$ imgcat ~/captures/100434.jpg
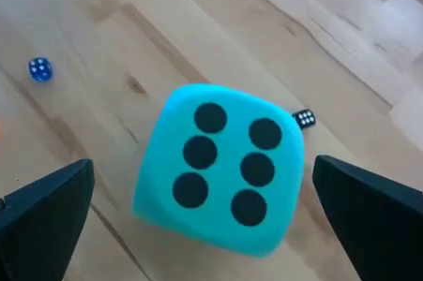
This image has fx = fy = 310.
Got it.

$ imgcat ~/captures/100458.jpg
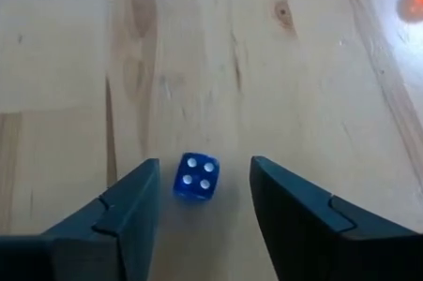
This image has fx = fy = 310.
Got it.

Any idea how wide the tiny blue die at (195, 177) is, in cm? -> 1.3 centimeters
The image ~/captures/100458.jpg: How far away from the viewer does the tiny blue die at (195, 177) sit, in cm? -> 10.2 centimeters
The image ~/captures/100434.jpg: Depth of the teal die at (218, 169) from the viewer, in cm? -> 14.9 centimeters
